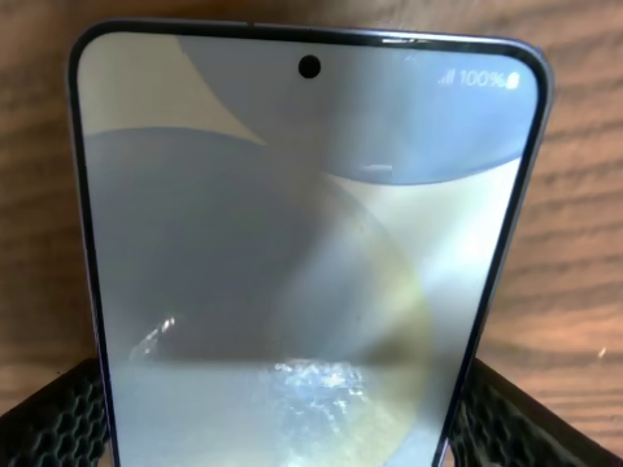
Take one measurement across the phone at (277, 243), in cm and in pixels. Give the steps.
Physical size ≈ 7.2 cm
Edge pixels: (85, 243), (509, 243)
Size in the image = 509 − 85 = 424 px
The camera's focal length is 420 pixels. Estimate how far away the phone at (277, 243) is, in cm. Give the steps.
Distance = focal length × physical size / size in the image = 420 × 7.2 / 424 = 7.1 cm
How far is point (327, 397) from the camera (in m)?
0.085
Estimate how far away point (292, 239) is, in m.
0.071
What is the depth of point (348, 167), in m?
0.065
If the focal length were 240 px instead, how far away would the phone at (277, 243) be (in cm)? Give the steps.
Distance = focal length × physical size / size in the image = 240 × 7.2 / 424 = 4.1 cm
